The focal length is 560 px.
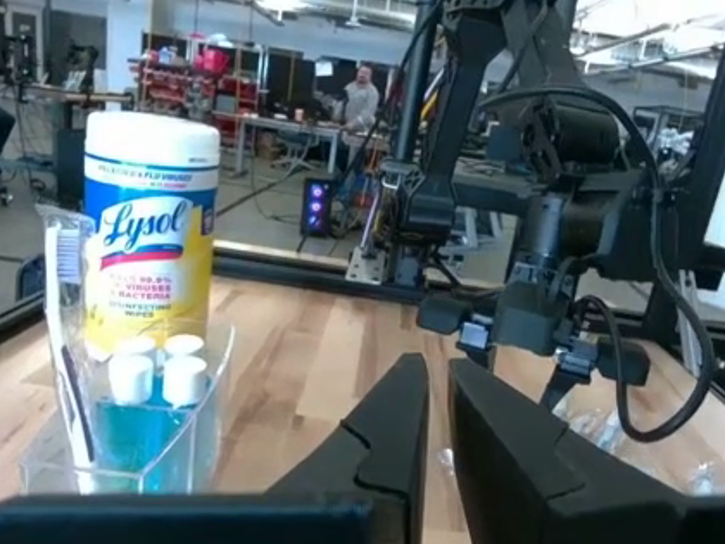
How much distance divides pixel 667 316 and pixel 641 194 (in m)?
0.430

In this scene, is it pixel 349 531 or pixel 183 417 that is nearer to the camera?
pixel 349 531

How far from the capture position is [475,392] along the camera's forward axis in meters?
0.087

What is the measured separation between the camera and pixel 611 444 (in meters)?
0.456

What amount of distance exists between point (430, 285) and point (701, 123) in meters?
0.396

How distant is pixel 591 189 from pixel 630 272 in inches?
2.73

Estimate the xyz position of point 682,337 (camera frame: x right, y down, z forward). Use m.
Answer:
(0.404, 0.083, 0.683)

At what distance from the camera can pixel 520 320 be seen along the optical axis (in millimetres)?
397

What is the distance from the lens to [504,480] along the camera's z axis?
0.232 ft

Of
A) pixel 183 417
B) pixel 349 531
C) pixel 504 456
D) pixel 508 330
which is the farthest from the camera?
pixel 508 330

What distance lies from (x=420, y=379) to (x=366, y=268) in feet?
2.157

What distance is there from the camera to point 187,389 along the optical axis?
0.306 meters

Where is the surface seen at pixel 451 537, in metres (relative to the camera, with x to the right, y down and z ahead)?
(0.054, 0.163, 0.335)

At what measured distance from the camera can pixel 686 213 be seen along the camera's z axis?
0.709 m

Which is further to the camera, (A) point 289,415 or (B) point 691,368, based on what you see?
(B) point 691,368

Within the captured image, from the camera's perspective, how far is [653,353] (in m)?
0.677

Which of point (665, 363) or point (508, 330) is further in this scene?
point (665, 363)

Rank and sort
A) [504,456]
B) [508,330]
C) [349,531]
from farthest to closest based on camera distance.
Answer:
[508,330], [504,456], [349,531]

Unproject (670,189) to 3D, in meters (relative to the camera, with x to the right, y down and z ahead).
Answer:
(0.206, -0.055, 0.365)

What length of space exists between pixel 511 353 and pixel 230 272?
364mm

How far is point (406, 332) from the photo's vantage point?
62.0cm

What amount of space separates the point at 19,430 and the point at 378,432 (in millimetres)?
386

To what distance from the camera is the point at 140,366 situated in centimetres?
30.1
